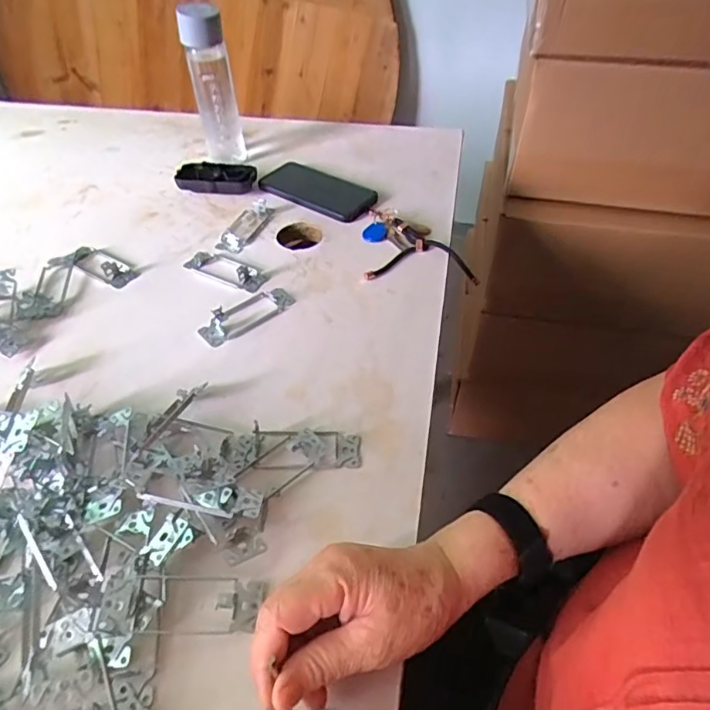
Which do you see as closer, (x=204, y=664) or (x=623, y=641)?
(x=623, y=641)

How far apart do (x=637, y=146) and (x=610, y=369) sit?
0.442m

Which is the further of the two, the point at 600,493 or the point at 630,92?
the point at 630,92

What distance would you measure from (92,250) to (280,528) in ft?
1.460

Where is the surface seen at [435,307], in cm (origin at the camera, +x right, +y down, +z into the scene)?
(8.7, -5.1, 57.5)

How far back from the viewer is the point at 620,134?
0.732 meters

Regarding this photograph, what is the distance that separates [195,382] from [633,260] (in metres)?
0.698

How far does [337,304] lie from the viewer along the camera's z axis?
1.902 ft

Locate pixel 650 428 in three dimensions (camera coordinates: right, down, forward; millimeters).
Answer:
(197, 49, 353)

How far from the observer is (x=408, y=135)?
796 millimetres

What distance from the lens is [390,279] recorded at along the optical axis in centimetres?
59.7

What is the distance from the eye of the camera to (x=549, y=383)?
108.6cm

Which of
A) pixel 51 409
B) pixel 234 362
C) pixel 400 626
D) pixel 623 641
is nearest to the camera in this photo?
pixel 623 641

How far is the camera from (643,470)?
0.350 meters

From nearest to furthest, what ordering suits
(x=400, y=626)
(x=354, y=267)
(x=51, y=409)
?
(x=400, y=626), (x=51, y=409), (x=354, y=267)

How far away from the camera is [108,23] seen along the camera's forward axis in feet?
4.531

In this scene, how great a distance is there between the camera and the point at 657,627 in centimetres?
21.7

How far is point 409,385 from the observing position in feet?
1.639

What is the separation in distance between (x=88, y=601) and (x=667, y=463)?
0.397 metres

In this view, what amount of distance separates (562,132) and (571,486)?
56.2 centimetres

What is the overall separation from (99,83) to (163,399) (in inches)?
52.39

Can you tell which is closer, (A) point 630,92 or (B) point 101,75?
(A) point 630,92

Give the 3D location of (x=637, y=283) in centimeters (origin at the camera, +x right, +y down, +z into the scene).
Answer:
(46.6, -11.8, 87.3)
